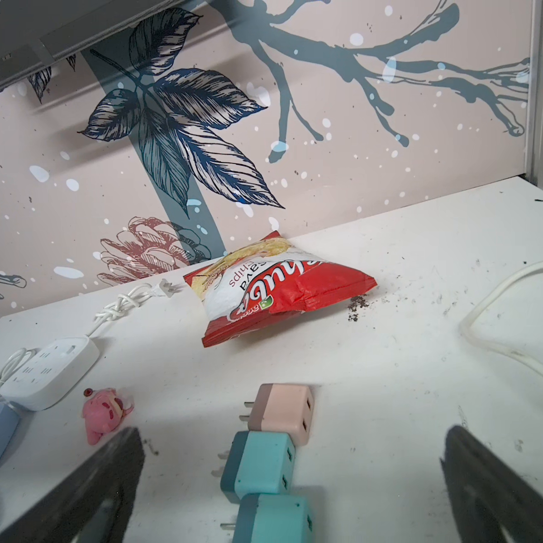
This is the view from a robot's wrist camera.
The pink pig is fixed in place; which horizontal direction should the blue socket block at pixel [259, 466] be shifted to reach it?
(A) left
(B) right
A
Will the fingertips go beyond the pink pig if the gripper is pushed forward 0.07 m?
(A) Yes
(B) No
B
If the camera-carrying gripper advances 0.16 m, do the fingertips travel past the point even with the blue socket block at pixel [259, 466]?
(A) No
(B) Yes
B
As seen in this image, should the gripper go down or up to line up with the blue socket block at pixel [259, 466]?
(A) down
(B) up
A
